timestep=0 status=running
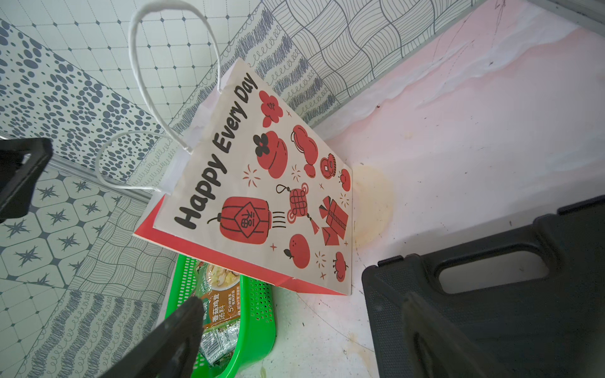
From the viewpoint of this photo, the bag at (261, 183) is 23.0 cm away.
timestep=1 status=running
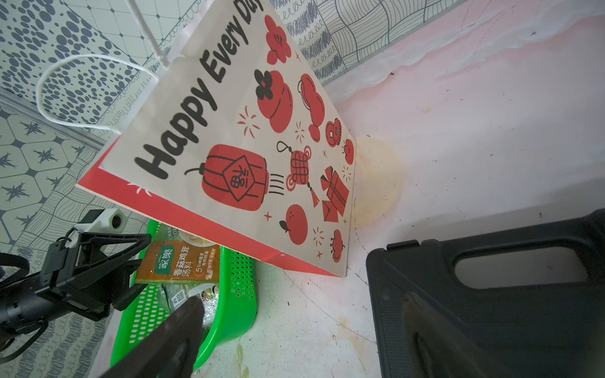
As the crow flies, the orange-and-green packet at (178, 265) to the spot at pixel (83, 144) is 70.3 cm.
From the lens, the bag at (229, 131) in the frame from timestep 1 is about 15.4 cm away.
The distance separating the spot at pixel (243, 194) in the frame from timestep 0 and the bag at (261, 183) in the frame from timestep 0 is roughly 2.7 cm.
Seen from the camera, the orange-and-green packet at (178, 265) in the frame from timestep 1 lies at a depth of 31.5 cm.
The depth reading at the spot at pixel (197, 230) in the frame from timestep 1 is 14.9 cm.
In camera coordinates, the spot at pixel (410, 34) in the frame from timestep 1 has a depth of 41.7 cm.
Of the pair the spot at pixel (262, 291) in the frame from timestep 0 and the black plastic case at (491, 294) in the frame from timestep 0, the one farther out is the spot at pixel (262, 291) in the frame from timestep 0.
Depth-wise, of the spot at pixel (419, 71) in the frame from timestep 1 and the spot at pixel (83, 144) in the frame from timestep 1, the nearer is the spot at pixel (419, 71) in the frame from timestep 1.
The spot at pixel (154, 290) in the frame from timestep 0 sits 77.1 cm from the camera.
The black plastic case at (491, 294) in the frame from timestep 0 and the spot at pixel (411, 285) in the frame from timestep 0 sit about 5.9 cm from each other.
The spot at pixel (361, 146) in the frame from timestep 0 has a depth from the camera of 42.5 cm.
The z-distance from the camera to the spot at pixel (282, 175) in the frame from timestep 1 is 19.8 cm.
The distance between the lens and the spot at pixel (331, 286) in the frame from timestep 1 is 28.6 cm.
